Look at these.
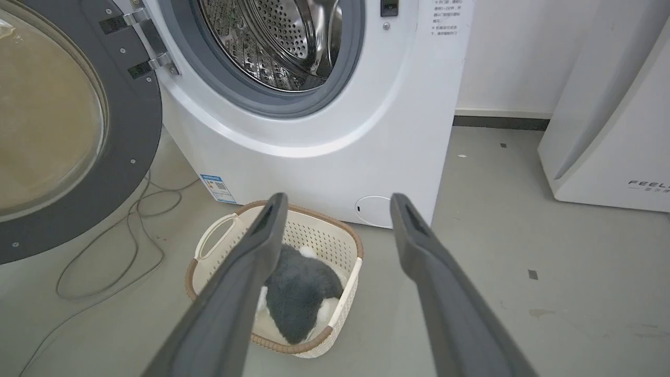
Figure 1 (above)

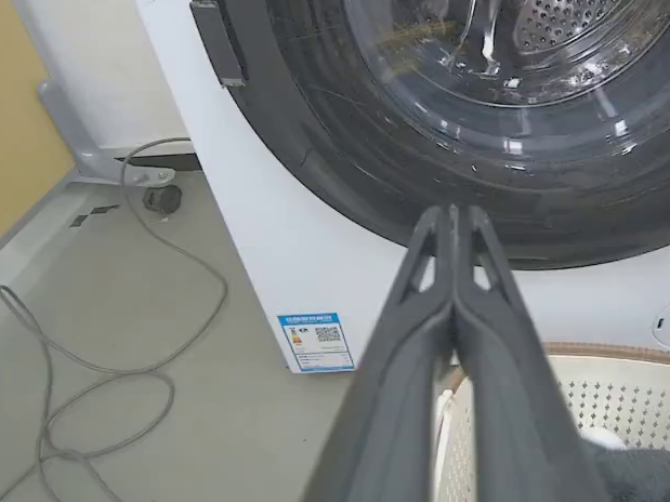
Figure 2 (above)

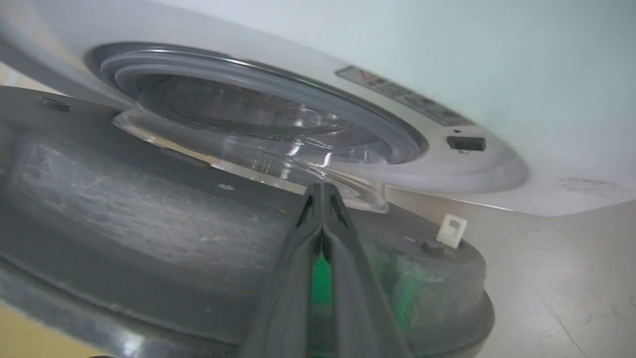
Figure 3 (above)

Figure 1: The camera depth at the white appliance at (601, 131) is 0.482 m.
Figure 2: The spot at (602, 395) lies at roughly 0.513 m from the camera.
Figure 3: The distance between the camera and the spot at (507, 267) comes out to 0.497 m.
